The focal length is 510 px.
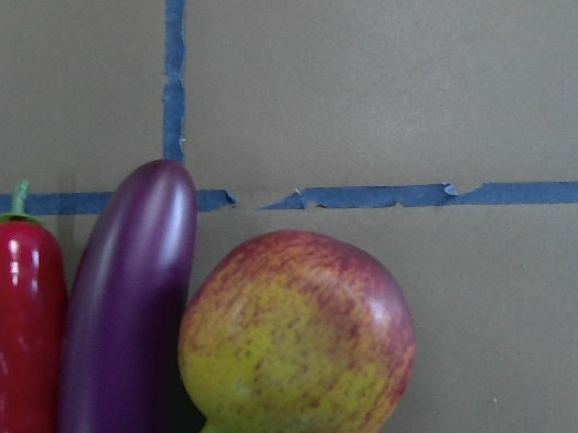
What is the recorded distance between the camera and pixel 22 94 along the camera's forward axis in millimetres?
242

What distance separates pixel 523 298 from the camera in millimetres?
216

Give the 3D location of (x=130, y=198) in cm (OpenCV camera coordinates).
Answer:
(-6.0, -0.7, 19.4)

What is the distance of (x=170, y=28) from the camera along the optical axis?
250 millimetres

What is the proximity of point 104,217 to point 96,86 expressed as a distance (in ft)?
0.261

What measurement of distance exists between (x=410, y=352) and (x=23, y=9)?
0.797ft

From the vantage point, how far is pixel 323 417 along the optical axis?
14.1 centimetres

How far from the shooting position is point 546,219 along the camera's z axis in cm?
22.5

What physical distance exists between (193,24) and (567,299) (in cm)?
21.1

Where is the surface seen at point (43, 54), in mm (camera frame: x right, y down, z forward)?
(-119, -78, 248)

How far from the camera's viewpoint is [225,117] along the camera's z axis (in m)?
0.238

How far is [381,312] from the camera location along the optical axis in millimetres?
150

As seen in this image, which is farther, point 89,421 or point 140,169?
point 140,169

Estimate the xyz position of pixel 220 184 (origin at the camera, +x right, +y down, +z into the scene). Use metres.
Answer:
(-0.031, -0.014, 0.230)

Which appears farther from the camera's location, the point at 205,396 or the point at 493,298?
the point at 493,298

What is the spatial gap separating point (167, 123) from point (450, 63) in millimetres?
136

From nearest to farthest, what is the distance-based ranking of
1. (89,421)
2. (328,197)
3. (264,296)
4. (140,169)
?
(264,296)
(89,421)
(140,169)
(328,197)

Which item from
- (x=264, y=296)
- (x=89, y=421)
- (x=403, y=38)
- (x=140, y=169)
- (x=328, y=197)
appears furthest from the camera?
(x=403, y=38)

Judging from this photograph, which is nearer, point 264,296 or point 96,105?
point 264,296

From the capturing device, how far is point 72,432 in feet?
0.561

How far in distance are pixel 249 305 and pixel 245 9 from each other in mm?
165

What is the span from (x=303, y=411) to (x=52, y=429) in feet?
0.334

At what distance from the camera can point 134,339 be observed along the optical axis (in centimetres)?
17.7
